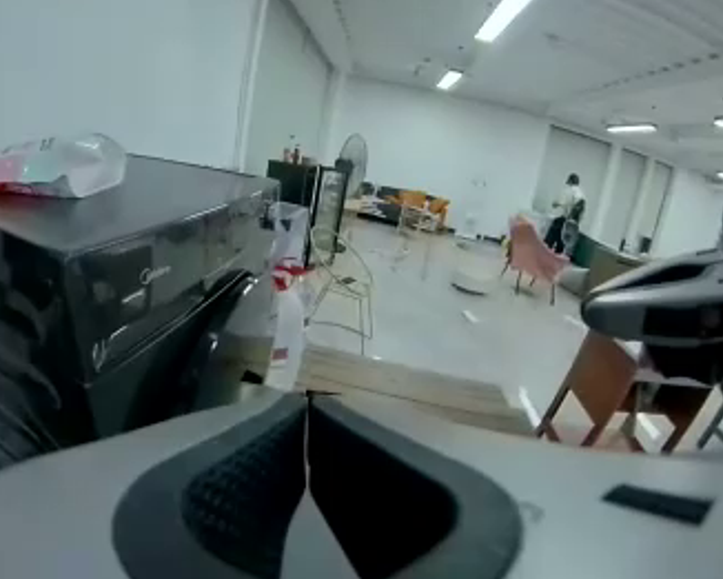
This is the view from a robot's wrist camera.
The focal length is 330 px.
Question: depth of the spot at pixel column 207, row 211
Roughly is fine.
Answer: 41 cm

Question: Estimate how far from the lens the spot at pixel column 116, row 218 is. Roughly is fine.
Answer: 30 cm

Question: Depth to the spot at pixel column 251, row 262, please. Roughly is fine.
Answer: 63 cm

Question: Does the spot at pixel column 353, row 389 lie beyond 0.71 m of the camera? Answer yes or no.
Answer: yes

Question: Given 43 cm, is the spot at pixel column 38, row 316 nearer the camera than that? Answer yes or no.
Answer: yes

